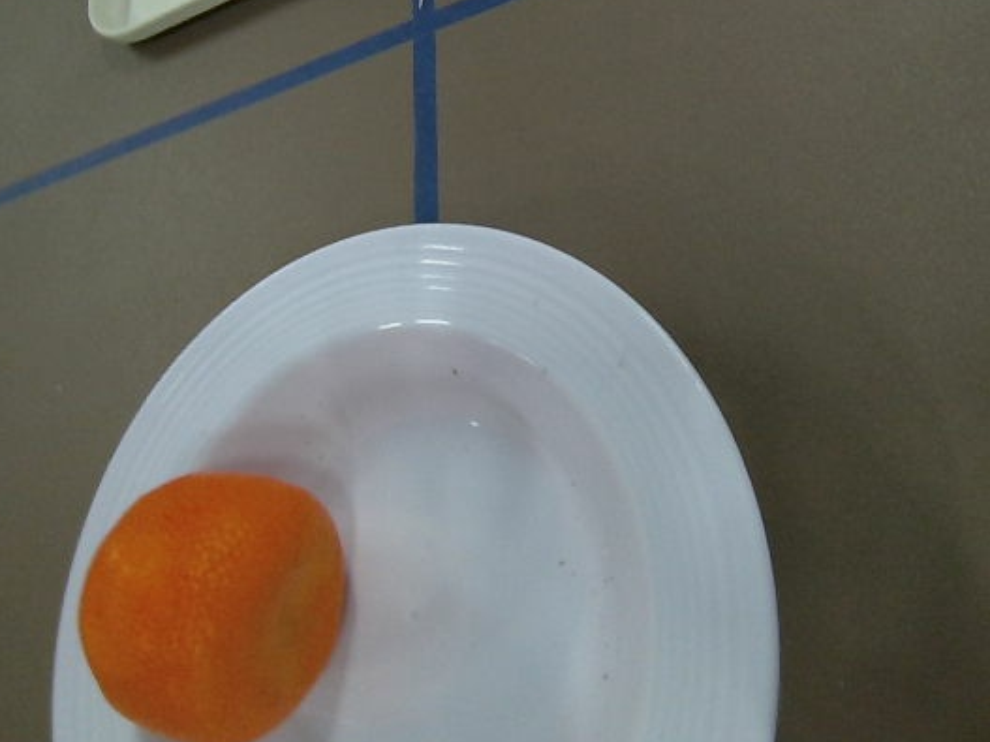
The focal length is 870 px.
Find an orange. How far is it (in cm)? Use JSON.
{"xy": [213, 598], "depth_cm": 22.2}
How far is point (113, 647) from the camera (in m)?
0.219
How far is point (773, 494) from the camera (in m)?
0.227
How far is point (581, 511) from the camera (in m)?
0.239
